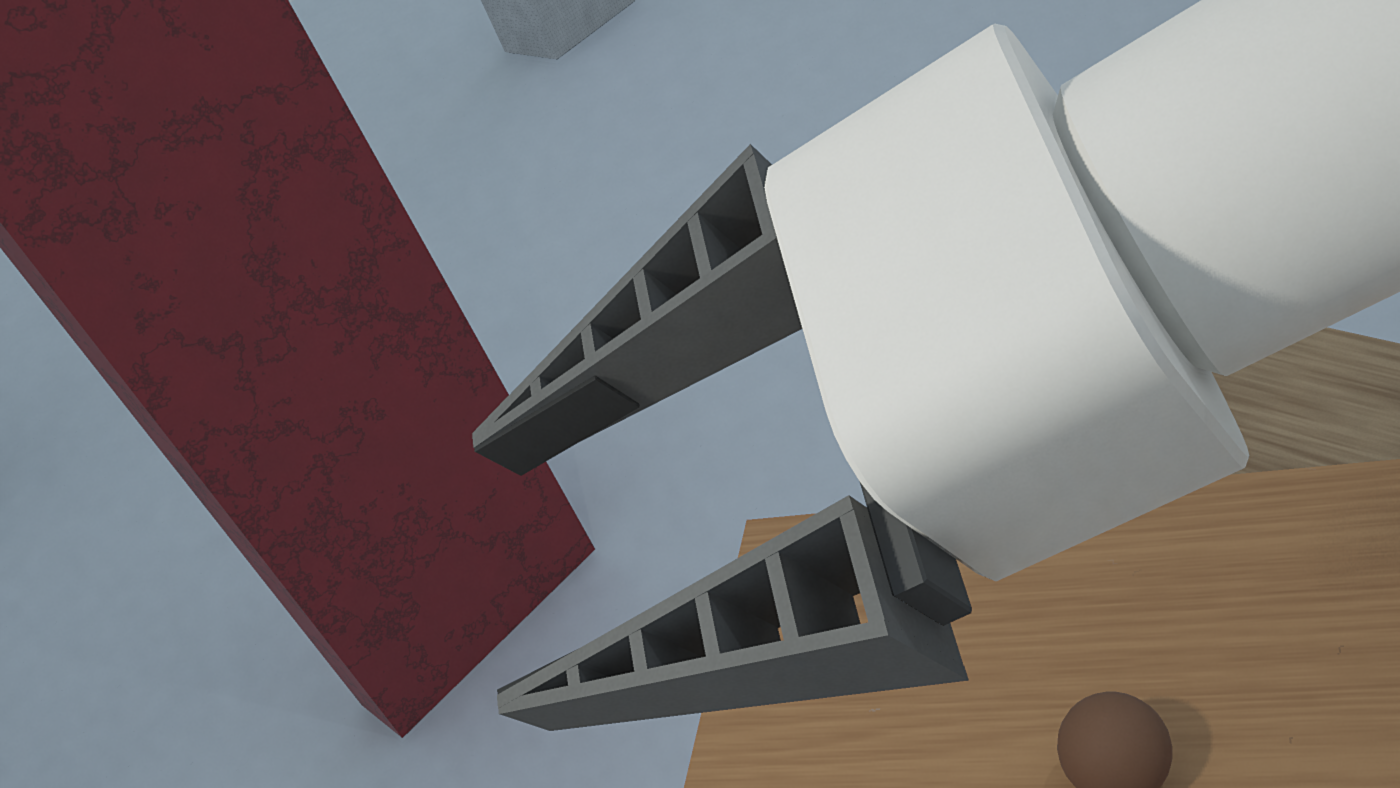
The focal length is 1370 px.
Seen from the camera, pixel <82, 529> lies at a depth of 2.6 metres.
As far as I can tell, pixel <517, 165> is 3.2 metres from the camera.
Between pixel <640, 133> and the ball seen at <1114, 743>, the object deeper in the scene is pixel <640, 133>.
Measured from the camera, pixel <787, 491> is 2.0 metres away.
